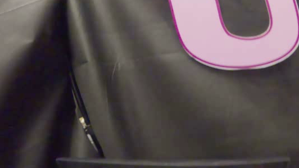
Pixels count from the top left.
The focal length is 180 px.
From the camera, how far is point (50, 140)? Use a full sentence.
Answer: Relative to the camera, point (50, 140) sits at a depth of 36 cm.
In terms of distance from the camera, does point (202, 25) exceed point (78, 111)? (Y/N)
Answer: N
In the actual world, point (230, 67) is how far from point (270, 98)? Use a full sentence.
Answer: The distance of point (230, 67) from point (270, 98) is about 12 cm.
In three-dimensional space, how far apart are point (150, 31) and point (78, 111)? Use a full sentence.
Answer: The straight-line distance between point (150, 31) and point (78, 111) is 28 cm.
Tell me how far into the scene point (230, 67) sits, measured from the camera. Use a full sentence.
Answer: The camera is separated from point (230, 67) by 35 cm.
